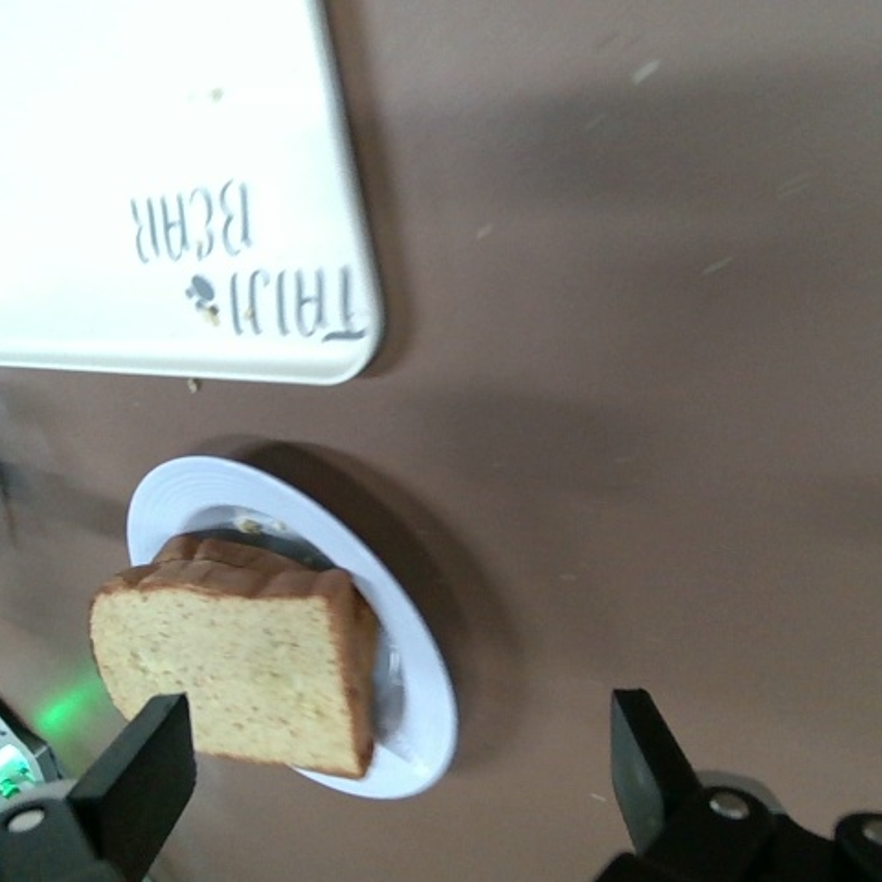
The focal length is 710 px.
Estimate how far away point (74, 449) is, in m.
0.471
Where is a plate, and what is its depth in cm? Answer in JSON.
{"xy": [195, 495], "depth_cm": 36.7}
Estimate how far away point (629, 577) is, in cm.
28.7
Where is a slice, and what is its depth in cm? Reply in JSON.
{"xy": [269, 642], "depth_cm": 33.3}
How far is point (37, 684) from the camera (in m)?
0.738
